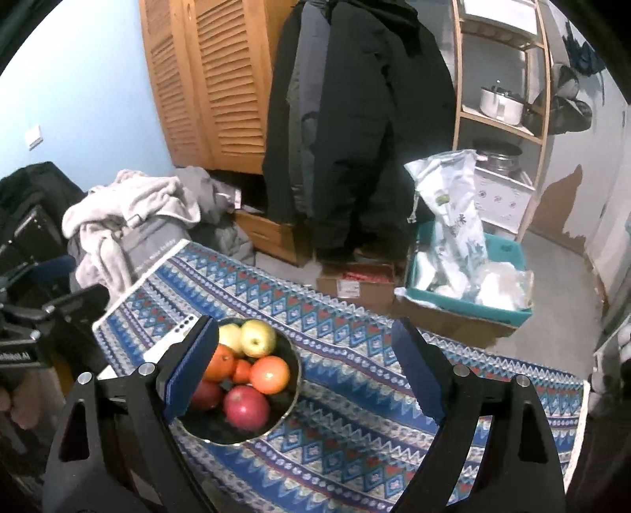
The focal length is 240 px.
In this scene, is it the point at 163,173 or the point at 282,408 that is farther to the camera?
the point at 163,173

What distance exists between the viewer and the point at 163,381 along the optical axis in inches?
2.58

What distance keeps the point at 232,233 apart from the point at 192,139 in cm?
46.6

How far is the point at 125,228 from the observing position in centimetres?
59.2

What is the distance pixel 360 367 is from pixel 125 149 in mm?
1288

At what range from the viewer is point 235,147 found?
812mm

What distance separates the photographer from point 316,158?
0.548 metres

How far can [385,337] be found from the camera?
0.396m

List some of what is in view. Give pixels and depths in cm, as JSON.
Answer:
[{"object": "cloth", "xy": [355, 414], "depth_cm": 30.9}, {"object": "bowl", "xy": [294, 389], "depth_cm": 32.6}]

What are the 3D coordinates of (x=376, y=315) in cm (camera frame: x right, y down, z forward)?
(13.0, 11.0, 42.7)

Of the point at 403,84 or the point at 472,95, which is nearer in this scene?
the point at 403,84

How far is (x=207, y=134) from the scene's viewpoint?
83.6cm

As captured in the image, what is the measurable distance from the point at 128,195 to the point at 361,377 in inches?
28.90

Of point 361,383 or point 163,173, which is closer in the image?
point 361,383

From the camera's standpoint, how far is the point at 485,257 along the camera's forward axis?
0.534 meters

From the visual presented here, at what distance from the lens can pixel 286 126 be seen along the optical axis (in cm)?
57.3

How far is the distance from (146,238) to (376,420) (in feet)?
2.292

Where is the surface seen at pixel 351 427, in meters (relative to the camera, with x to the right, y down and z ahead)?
(0.069, 0.258, 0.295)
